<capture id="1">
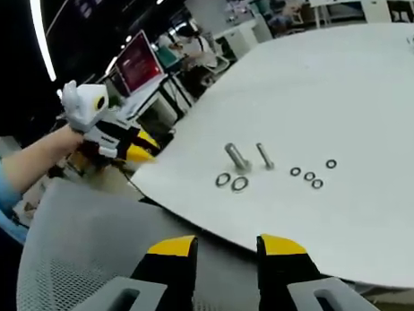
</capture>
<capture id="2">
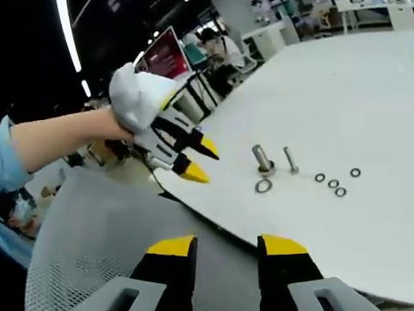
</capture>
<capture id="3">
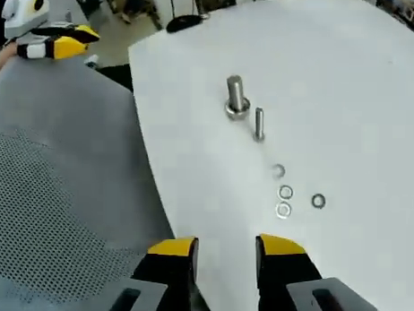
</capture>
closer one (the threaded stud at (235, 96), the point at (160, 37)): The threaded stud at (235, 96).
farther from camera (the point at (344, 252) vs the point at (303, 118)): The point at (303, 118).
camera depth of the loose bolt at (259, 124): 22 cm.
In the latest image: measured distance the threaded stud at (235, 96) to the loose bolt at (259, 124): 5 cm.
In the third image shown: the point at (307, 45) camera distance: 33 cm.
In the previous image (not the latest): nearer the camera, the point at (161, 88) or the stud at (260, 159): The point at (161, 88).
